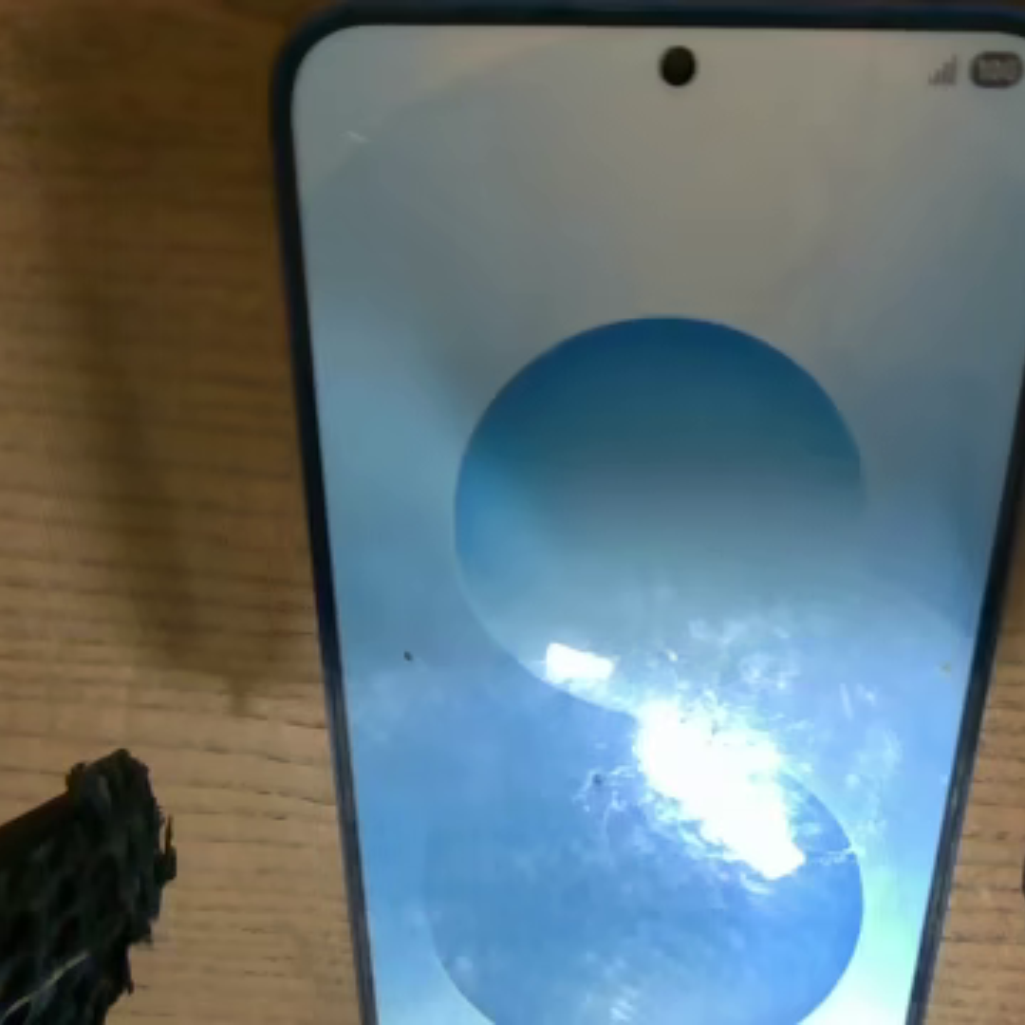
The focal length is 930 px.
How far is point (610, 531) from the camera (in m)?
0.098
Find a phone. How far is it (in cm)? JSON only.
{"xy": [679, 232], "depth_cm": 8.7}
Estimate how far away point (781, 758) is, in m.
0.108
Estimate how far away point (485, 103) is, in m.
0.084
